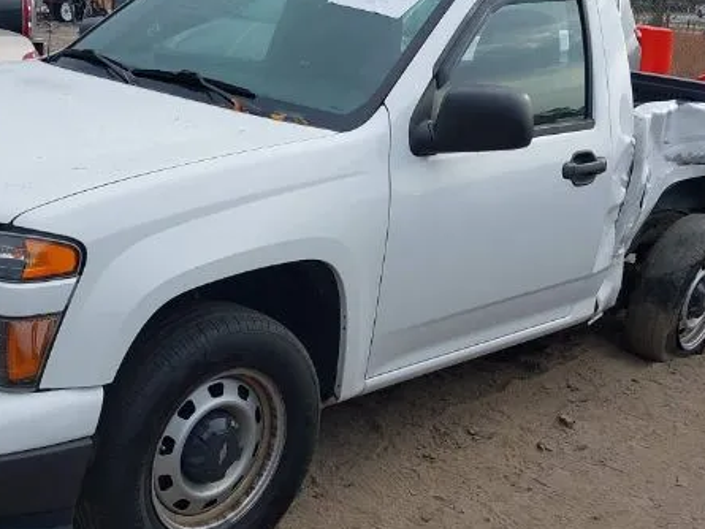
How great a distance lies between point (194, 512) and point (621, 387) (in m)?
2.59

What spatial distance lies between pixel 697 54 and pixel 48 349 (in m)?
15.5

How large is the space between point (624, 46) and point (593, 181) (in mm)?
661

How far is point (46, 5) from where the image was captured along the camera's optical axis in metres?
22.5

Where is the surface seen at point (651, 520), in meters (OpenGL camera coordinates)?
(1.04, -0.90, -4.06)

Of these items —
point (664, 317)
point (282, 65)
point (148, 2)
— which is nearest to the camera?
point (282, 65)

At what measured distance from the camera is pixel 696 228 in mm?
5465

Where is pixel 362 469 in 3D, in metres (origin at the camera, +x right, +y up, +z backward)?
(0.03, -0.76, -4.16)

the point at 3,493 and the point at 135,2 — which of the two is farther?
the point at 135,2

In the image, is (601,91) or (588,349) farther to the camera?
(588,349)

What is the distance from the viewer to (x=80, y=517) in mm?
3003

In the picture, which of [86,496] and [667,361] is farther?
[667,361]

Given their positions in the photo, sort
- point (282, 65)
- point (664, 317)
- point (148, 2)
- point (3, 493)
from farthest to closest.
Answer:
point (664, 317)
point (148, 2)
point (282, 65)
point (3, 493)

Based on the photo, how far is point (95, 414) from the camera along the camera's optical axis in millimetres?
2743

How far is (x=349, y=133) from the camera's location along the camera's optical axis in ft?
11.2

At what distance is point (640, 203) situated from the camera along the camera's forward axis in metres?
4.87

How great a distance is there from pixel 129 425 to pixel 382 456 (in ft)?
5.25

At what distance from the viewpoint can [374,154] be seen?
11.3 ft

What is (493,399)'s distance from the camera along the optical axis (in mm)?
4922

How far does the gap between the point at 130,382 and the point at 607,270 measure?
248cm

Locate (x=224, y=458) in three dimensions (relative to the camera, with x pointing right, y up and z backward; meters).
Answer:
(-0.37, -0.56, -3.25)

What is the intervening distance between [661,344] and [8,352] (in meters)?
3.63

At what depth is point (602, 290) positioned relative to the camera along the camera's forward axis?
15.7 ft
